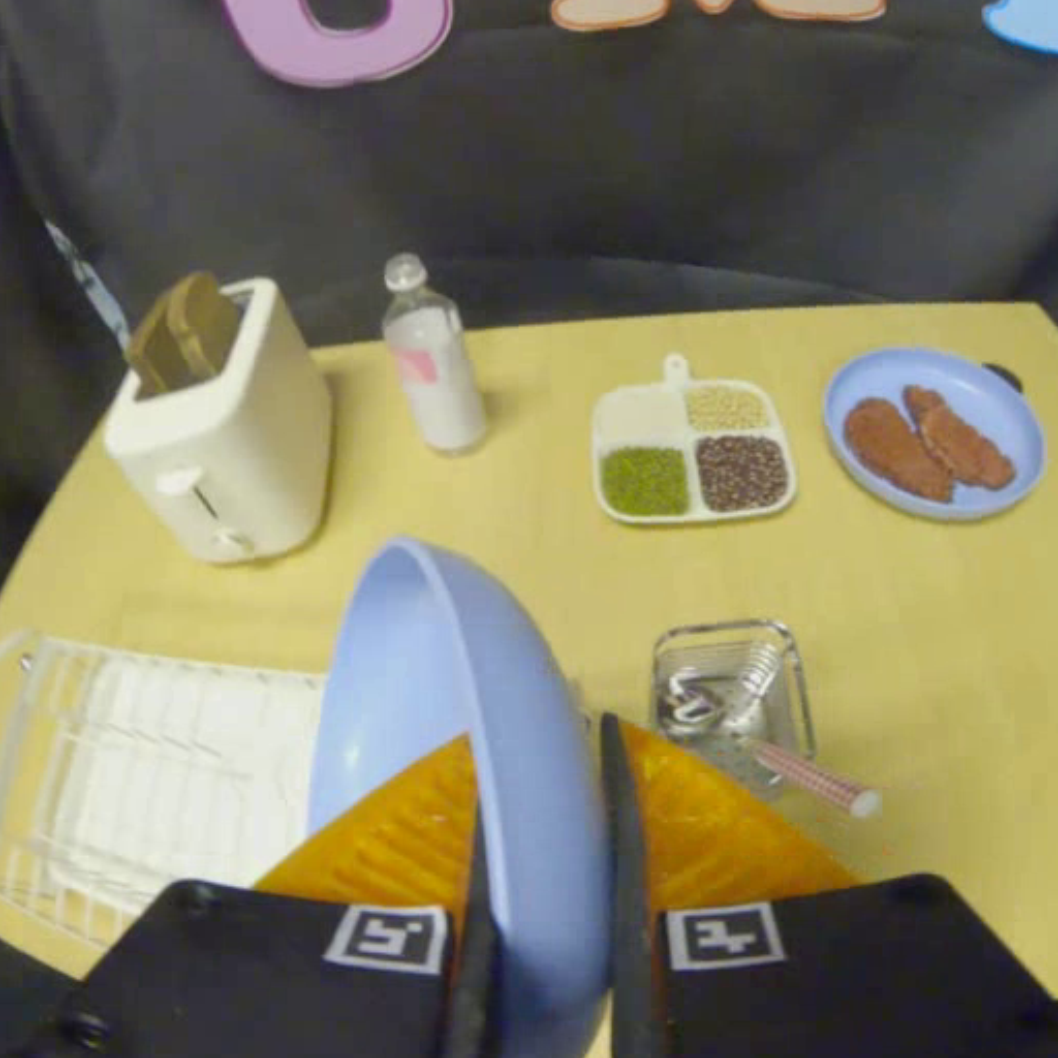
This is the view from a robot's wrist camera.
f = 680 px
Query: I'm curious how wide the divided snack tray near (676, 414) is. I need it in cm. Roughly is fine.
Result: about 17cm
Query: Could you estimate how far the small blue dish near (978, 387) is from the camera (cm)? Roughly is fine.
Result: about 56cm
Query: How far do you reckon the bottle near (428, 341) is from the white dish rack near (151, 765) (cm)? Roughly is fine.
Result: about 45cm
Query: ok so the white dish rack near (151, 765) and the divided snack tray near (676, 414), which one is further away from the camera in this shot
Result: the divided snack tray
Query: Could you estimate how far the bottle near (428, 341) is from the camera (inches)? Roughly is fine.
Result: about 20in
